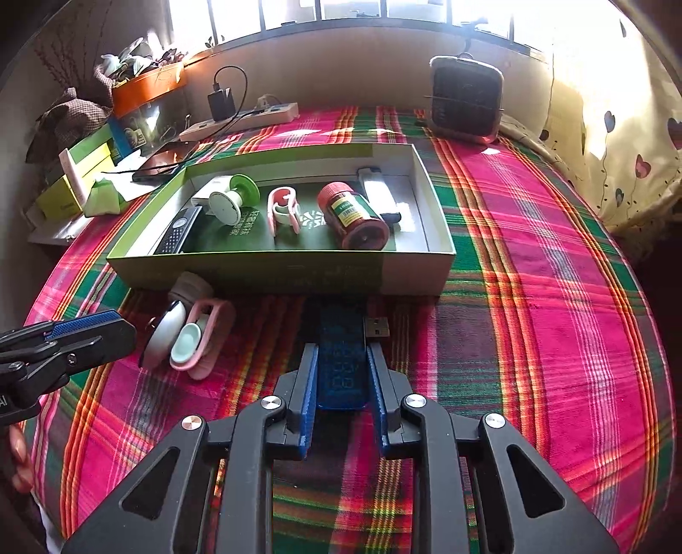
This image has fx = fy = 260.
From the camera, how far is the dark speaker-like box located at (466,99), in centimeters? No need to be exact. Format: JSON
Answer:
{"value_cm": 27}
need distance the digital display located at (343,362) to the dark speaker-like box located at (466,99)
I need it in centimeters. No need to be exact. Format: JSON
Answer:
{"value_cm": 38}
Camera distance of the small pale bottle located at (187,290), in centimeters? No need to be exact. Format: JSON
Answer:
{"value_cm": 13}
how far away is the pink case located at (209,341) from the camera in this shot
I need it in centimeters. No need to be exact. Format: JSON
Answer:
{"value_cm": 13}
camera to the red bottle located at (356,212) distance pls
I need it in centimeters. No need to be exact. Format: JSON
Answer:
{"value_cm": 15}
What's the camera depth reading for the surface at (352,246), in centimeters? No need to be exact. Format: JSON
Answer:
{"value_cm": 15}
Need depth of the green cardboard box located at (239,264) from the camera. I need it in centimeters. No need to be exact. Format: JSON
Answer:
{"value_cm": 14}
